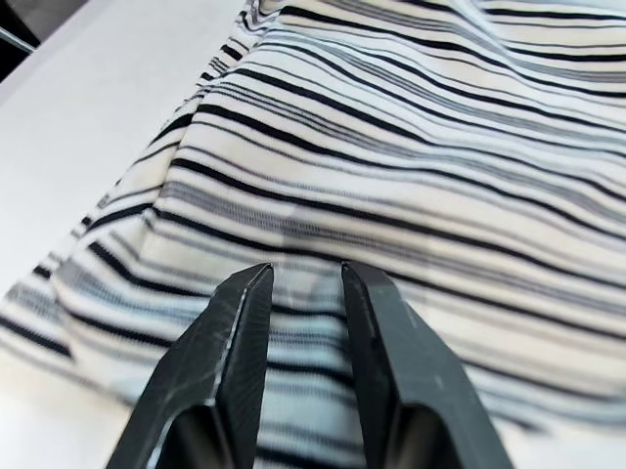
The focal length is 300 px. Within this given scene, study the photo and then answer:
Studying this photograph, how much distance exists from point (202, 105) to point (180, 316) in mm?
87

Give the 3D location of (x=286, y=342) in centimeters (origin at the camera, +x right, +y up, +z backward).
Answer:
(-0.8, -3.0, -9.7)

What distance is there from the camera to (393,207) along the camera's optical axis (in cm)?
10.8

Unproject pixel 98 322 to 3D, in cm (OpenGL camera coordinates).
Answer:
(-6.9, -2.3, -9.6)

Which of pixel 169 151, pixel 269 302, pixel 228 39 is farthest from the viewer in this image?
pixel 228 39

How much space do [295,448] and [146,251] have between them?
0.259ft

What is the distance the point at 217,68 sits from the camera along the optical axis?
0.15 metres

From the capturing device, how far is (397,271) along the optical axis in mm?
103

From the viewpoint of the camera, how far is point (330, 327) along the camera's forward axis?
0.10 meters

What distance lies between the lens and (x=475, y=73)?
139 millimetres

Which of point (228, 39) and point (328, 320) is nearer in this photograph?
point (328, 320)

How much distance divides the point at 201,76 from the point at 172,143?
51 millimetres

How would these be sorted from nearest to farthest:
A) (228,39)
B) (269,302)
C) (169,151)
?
1. (269,302)
2. (169,151)
3. (228,39)

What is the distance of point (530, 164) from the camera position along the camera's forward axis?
0.12 m

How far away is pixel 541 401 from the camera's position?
0.296 ft

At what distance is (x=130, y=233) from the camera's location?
105 millimetres

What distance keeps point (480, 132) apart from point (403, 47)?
0.179 feet

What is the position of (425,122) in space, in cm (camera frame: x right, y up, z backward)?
(4.9, 5.6, -12.8)

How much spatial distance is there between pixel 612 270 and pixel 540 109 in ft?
0.25

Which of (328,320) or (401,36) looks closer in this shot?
(328,320)

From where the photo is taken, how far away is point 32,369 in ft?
0.31

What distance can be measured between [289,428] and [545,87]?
0.596ft
